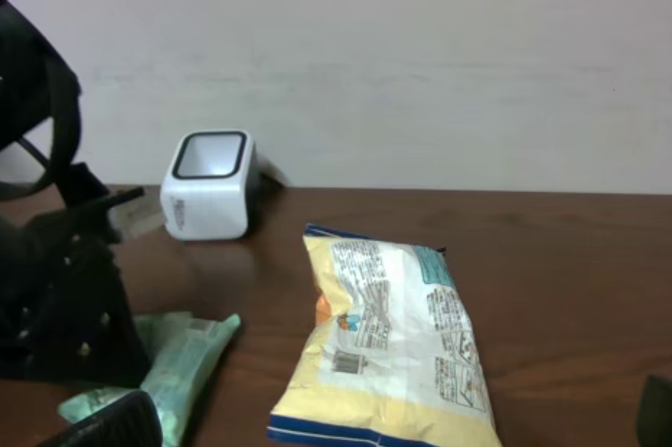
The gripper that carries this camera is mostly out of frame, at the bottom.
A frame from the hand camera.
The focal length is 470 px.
Should the TCP slide left or right to align with the barcode strip at 345,361? Return JSON.

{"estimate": "left"}

How far off is the barcode strip at 345,361 from whoever took this picture in centimetres? Return JSON.

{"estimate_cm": 26.7}

